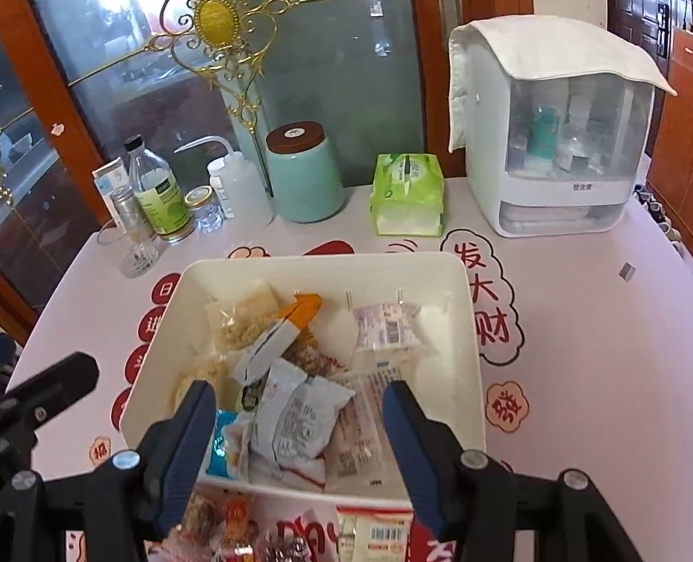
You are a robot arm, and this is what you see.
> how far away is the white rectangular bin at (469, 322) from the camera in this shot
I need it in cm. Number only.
32.2
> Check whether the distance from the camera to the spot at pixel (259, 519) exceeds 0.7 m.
no
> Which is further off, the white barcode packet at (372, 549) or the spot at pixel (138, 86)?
spot at pixel (138, 86)
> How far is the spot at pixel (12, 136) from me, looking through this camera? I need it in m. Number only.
0.514
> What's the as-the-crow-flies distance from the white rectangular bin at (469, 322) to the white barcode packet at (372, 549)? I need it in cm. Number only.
21.7
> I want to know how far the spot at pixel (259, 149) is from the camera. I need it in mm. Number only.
598
